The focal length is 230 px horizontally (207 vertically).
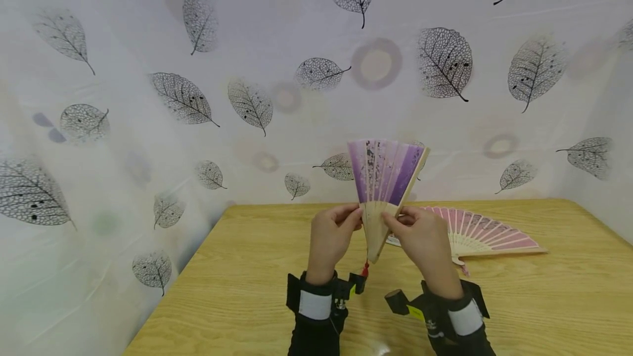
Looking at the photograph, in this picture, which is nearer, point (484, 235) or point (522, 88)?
point (522, 88)

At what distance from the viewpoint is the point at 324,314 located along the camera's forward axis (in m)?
0.287

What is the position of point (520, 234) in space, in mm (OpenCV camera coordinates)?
(465, 144, 536)

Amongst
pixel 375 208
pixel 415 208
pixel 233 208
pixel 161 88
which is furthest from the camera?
pixel 233 208

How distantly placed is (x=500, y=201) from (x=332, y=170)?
47.2 cm

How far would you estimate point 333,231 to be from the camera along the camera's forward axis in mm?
318

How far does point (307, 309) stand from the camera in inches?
11.44

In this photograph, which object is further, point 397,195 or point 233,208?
point 233,208

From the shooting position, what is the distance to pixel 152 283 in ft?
1.657

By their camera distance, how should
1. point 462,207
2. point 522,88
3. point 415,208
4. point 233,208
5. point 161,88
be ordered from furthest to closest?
point 233,208 > point 462,207 > point 161,88 > point 522,88 > point 415,208

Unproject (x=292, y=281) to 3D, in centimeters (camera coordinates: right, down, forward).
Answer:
(-3.4, 15.5, 31.7)

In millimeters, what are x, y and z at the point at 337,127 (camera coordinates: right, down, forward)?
(50, -136, 572)

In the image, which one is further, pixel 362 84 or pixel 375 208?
pixel 362 84

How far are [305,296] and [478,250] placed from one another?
0.419 meters

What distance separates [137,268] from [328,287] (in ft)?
1.410

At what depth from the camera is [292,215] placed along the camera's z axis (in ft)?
2.321

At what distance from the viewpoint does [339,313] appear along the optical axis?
0.312m

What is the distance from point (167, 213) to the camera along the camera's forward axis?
599mm

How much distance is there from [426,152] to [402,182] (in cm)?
6.0

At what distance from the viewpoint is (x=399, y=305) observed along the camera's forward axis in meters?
0.309

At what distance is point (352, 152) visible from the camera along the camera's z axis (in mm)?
336

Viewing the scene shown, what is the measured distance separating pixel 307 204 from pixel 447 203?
1.341 ft

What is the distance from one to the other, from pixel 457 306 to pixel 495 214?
0.460m
